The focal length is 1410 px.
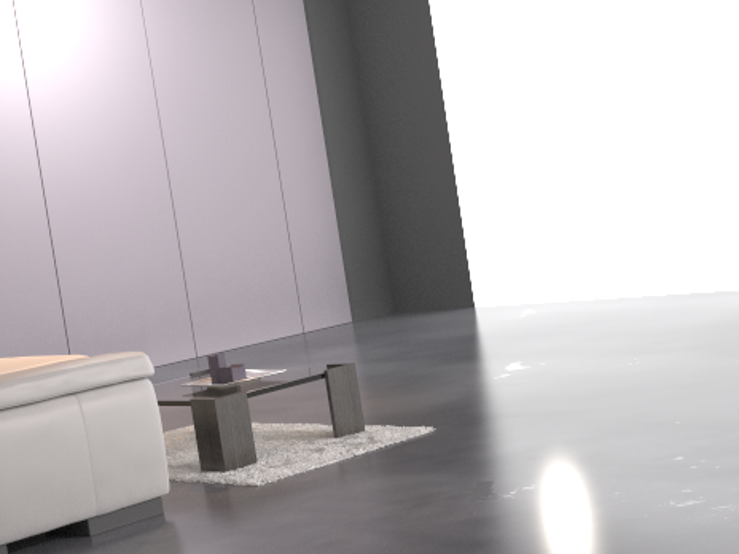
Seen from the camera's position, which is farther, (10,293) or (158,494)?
(10,293)

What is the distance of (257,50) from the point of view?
34.1 ft

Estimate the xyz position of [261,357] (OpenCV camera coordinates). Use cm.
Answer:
(-70, 52, 919)

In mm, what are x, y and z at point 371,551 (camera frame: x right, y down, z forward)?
(5, 712, 3674)

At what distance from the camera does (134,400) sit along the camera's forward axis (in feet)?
14.7

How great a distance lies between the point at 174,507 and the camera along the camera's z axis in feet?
15.2

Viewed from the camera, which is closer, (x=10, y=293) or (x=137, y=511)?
(x=137, y=511)

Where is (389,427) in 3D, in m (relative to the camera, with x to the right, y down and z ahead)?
(0.08, 0.59, 5.53)

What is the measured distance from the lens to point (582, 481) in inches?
163

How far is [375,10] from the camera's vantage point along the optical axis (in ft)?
35.6

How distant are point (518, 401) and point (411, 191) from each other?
5220mm

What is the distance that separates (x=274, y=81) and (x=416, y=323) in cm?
214

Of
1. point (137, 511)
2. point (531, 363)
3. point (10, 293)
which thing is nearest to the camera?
point (137, 511)

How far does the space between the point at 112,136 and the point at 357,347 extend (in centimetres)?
225

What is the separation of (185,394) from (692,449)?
6.59ft

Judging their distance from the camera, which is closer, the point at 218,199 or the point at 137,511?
the point at 137,511

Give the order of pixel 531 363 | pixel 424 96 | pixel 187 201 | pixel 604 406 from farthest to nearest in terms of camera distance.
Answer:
pixel 424 96 > pixel 187 201 > pixel 531 363 > pixel 604 406

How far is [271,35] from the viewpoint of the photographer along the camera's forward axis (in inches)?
412

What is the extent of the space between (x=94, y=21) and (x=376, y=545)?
647 centimetres

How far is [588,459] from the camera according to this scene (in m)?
4.44

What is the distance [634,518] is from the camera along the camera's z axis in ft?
11.9

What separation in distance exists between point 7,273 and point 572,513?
5.86 m

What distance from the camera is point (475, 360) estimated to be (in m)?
7.35
